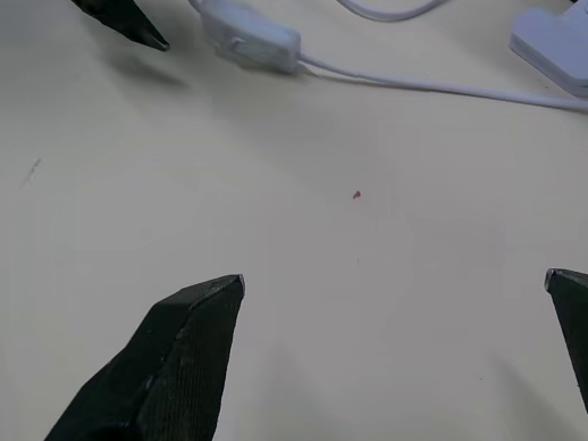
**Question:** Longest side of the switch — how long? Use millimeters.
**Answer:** Around 63 millimetres.

